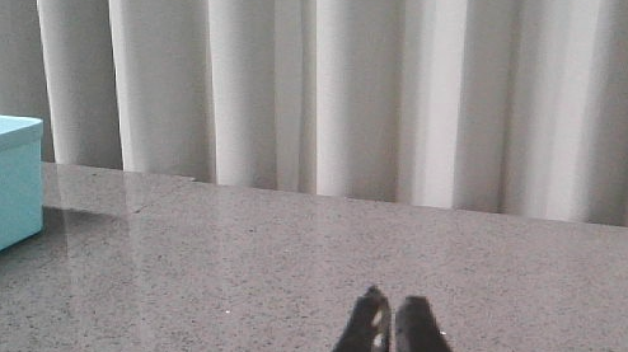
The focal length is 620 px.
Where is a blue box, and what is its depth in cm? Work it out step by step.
Location: (10, 187)
Edges: (10, 117), (10, 244)
Span in pixels = 244 - 117 = 127 px
Actual span ≈ 11.5 cm
Distance from the camera = focal length × actual span / span in pixels = 620 × 11.5 / 127 = 56.1 cm
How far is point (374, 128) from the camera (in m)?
0.699
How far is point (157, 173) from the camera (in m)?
0.769
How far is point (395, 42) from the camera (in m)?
0.675
